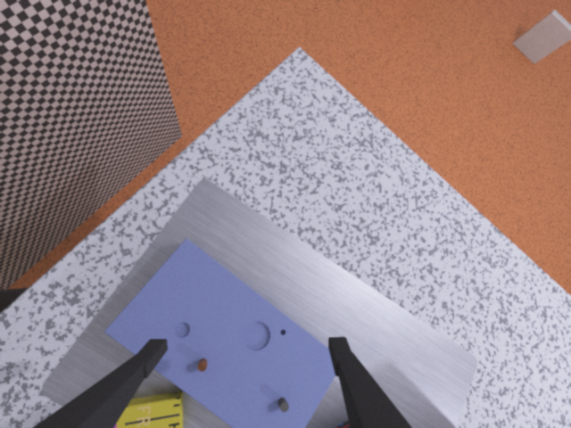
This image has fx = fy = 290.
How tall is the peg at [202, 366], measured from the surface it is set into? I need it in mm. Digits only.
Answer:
11
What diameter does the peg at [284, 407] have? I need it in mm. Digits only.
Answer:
8
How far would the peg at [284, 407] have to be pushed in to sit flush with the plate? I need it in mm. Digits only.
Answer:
11
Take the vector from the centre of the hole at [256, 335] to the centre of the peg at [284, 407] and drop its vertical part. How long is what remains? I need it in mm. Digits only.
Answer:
62
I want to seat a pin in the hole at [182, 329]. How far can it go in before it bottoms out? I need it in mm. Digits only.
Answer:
3
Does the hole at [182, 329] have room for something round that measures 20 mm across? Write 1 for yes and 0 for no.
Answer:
0
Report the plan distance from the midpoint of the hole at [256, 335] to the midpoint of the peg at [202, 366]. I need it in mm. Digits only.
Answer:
51
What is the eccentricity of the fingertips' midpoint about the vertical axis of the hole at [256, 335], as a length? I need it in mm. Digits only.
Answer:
24
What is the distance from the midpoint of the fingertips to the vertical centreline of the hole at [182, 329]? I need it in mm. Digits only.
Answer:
48
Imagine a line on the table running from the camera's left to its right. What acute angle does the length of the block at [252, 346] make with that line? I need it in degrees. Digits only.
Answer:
37
